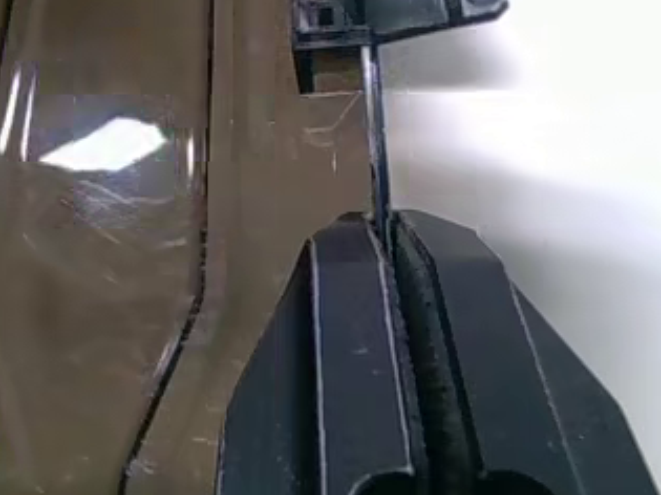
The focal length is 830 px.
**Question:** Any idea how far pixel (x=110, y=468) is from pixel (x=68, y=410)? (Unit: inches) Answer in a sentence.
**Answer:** Measured point to point, pixel (x=110, y=468) and pixel (x=68, y=410) are 0.4 in apart.

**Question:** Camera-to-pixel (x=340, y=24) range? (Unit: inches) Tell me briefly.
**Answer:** By my estimate, pixel (x=340, y=24) is 4.5 in from the camera.

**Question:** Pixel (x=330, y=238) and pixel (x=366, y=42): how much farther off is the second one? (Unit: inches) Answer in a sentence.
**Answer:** From the viewpoint, pixel (x=366, y=42) is farther than pixel (x=330, y=238) by approximately 1.1 in.

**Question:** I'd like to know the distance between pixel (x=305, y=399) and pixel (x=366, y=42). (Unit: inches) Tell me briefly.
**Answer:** As the crow flies, pixel (x=305, y=399) to pixel (x=366, y=42) is 2.5 in.

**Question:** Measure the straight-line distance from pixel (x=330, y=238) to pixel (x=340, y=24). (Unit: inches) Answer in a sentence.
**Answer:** A string stretched from pixel (x=330, y=238) to pixel (x=340, y=24) would measure 1.6 in.

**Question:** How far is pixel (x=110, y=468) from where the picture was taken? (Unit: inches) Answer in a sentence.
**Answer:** Seen from the camera, pixel (x=110, y=468) lies at a depth of 4.1 in.

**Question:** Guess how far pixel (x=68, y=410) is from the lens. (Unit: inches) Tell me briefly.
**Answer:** Pixel (x=68, y=410) has a depth from the camera of 4.2 in.

